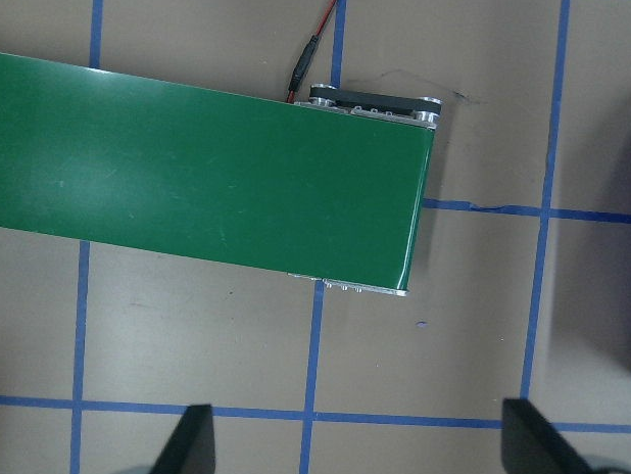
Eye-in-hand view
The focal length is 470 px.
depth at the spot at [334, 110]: 421 millimetres
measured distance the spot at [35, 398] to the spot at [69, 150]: 274 millimetres
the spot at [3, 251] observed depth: 484 millimetres
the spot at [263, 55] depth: 480 millimetres
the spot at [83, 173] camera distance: 416 millimetres
